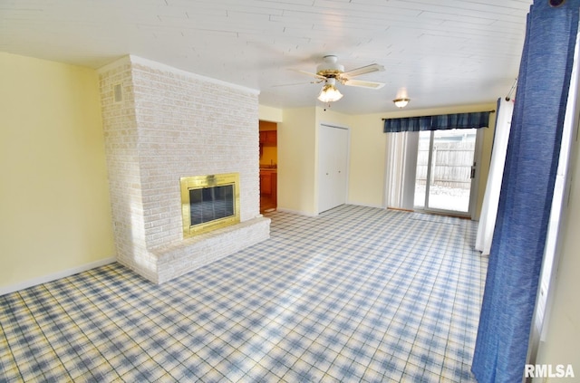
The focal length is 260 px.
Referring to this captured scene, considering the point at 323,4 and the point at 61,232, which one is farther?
the point at 61,232

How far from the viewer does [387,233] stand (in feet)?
14.7

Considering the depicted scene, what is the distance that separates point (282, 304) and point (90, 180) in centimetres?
260

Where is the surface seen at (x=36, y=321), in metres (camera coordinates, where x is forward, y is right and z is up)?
(2.12, -2.09, -1.08)

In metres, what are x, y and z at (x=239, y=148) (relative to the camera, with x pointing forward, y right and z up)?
(3.79, -0.74, 0.63)

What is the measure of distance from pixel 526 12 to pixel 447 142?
4.30 m

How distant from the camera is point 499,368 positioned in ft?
4.42

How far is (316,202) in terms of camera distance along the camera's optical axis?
18.1 ft

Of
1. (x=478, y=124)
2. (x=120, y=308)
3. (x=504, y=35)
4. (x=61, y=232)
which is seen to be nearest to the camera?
(x=504, y=35)

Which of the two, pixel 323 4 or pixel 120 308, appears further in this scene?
pixel 120 308

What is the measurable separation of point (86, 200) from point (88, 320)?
1435mm

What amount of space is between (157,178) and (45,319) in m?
1.51

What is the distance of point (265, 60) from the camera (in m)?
2.59

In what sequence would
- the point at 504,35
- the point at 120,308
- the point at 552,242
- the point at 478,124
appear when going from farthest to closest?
the point at 478,124, the point at 120,308, the point at 504,35, the point at 552,242

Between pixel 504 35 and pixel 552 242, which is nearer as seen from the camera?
pixel 552 242

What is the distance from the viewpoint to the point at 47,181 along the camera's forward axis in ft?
8.80

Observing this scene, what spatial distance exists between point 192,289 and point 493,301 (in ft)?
8.22

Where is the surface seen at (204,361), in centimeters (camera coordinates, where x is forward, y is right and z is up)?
(176, -58, -116)

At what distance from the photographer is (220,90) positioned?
343 centimetres

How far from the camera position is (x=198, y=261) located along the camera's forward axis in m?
3.14

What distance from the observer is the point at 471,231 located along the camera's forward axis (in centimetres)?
463

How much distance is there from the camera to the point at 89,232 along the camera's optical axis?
3029 mm

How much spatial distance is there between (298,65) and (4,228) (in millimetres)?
3311
